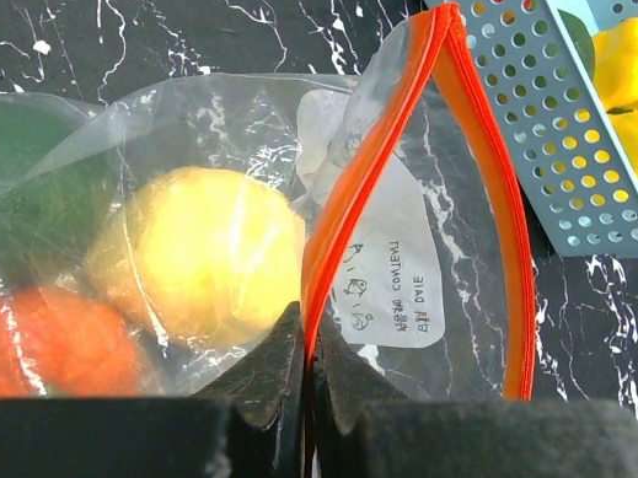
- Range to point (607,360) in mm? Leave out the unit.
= 400
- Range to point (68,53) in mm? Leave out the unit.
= 225
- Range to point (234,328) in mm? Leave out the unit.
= 195
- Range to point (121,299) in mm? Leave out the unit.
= 193
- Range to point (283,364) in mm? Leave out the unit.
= 94
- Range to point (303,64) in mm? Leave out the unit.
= 287
